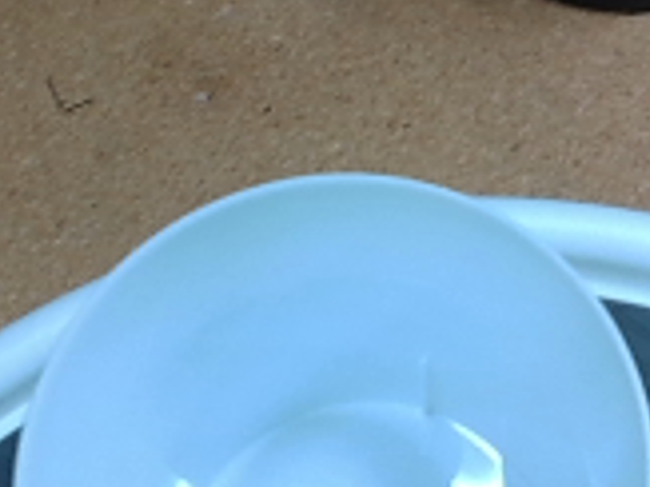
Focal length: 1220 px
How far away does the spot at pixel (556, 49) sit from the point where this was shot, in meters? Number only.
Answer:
0.495
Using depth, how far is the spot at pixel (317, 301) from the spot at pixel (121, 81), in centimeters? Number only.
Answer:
34.3
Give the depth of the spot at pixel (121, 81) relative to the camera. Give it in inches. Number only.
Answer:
20.0
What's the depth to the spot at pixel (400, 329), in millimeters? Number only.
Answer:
190
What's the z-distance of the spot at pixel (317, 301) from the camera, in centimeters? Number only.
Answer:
18.4
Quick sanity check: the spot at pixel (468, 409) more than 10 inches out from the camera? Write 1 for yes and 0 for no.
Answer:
0
